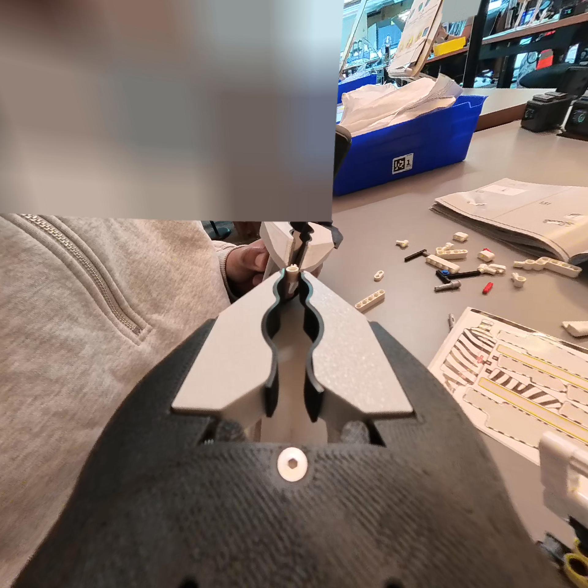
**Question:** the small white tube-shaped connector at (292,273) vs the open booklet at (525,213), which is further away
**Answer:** The farther one is the open booklet.

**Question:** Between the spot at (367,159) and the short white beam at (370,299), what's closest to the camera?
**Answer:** The short white beam at (370,299) is closest.

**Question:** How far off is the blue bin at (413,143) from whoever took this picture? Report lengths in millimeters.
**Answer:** Estimated at 462 mm.

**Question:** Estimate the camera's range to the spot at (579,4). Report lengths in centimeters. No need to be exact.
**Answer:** Close to 147 cm.

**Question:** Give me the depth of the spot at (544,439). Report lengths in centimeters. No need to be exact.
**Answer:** Roughly 9 cm from the viewpoint.

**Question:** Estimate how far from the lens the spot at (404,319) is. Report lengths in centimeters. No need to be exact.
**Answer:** Depth: 25 cm.

